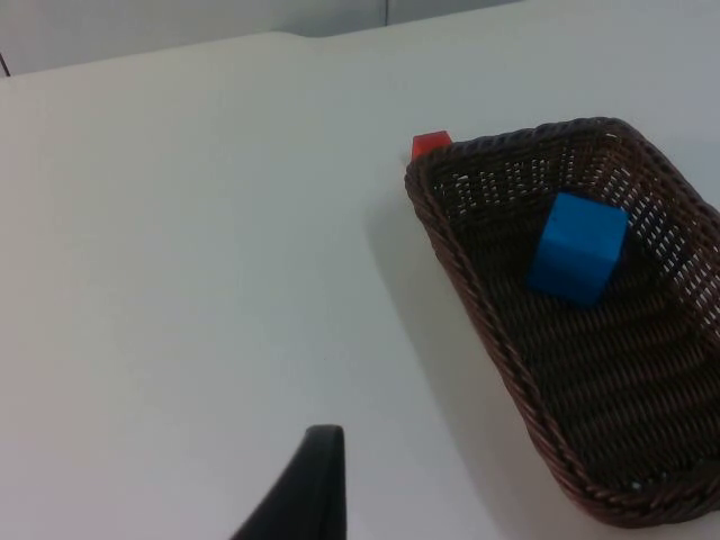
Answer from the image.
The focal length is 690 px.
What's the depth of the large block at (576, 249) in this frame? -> I'd say 454 mm.
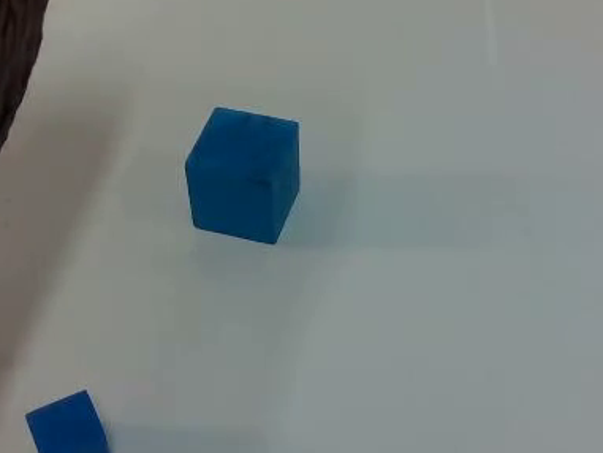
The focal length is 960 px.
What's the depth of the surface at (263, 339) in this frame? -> I'd say 484 mm.
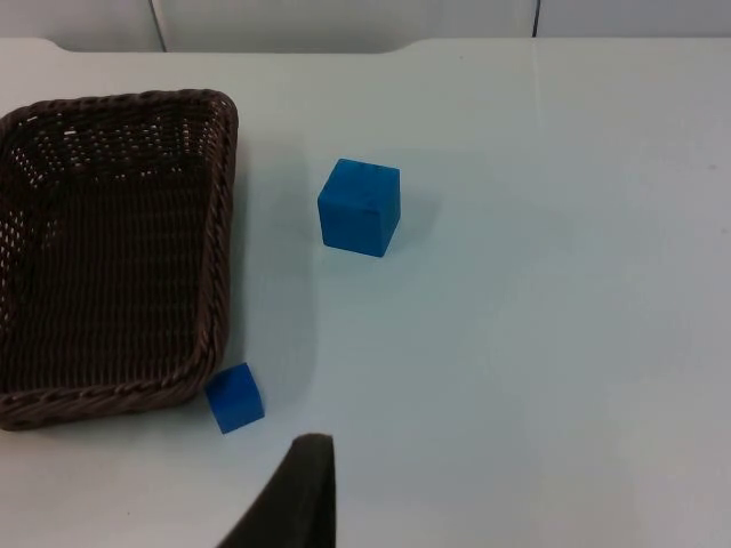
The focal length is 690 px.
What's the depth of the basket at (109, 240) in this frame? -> I'd say 544 mm.
